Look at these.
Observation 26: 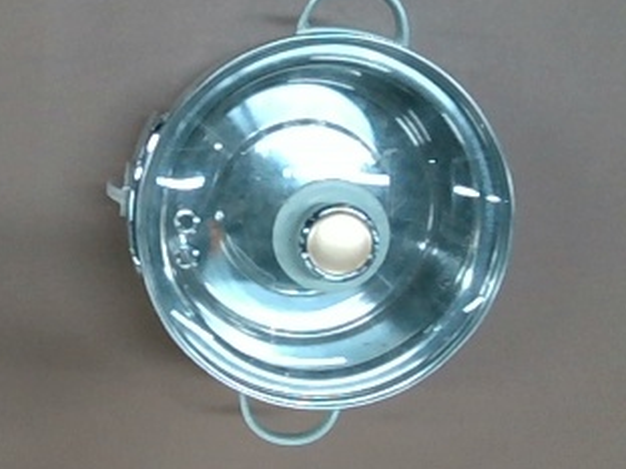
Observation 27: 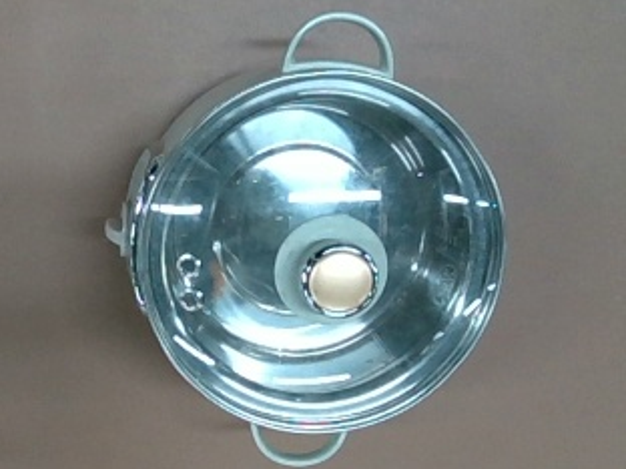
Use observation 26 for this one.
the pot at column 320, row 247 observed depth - 0.44 m
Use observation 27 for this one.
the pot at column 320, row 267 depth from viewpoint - 0.45 m
